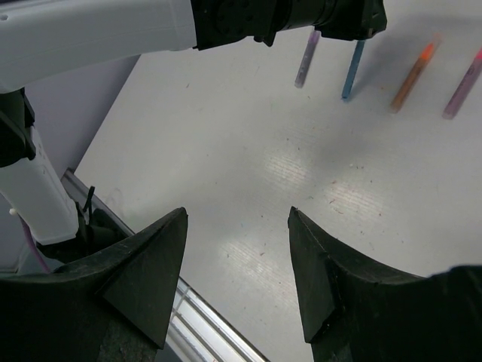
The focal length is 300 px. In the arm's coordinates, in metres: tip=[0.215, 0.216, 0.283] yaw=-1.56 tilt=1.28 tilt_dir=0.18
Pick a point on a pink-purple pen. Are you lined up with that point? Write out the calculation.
Pink-purple pen: at (454, 105)
Going straight down, the gripper lands at: (352, 260)
Offset right in the image ≈ 0.145 m
Offset up in the image ≈ 0.178 m
Image right, in the arm's axes = (cos(yaw), sin(yaw)) = (cos(-1.56), sin(-1.56)) = (0.011, -1.000)
Image up, in the arm's axes = (-sin(yaw), cos(yaw)) = (1.000, 0.011)
Move = offset right × image right + offset up × image up = 0.145 × (0.011, -1.000) + 0.178 × (1.000, 0.011) = (0.180, -0.143) m
New position = tip + move = (0.215, 0.216) + (0.180, -0.143) = (0.395, 0.073) m
Length of the move = √(0.180² + (-0.143)²) = 0.230 m
Lined up (within 0.02 m)? 0.230 ≥ 0.02, so no
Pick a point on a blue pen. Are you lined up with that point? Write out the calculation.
Blue pen: at (358, 49)
Going straight down, the gripper lands at: (352, 260)
Offset right in the image ≈ 0.052 m
Offset up in the image ≈ 0.278 m
Image right, in the arm's axes = (cos(yaw), sin(yaw)) = (cos(-1.56), sin(-1.56)) = (0.011, -1.000)
Image up, in the arm's axes = (-sin(yaw), cos(yaw)) = (1.000, 0.011)
Move = offset right × image right + offset up × image up = 0.052 × (0.011, -1.000) + 0.278 × (1.000, 0.011) = (0.279, -0.049) m
New position = tip + move = (0.215, 0.216) + (0.279, -0.049) = (0.494, 0.167) m
Length of the move = √(0.279² + (-0.049)²) = 0.283 m
Lined up (within 0.02 m)? 0.283 ≥ 0.02, so no
